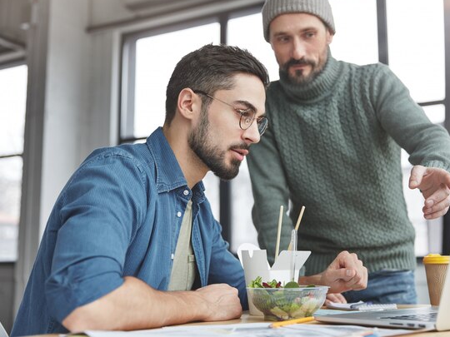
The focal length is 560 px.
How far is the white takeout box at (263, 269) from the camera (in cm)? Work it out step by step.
Edges: (252, 243), (252, 315)
True size: about 15.3 cm
Size in the image = 315 - 243 = 72 px
Distance from the camera = focal length * true size / size in the image = 560 * 15.3 / 72 = 119.0 cm
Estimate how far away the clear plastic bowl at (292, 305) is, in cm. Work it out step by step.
Edges: (248, 294), (326, 293)
True size: about 14.3 cm
Size in the image = sqrt((326 - 248)^2 + (294 - 293)^2) = 78 px
Distance from the camera = focal length * true size / size in the image = 560 * 14.3 / 78 = 102.7 cm
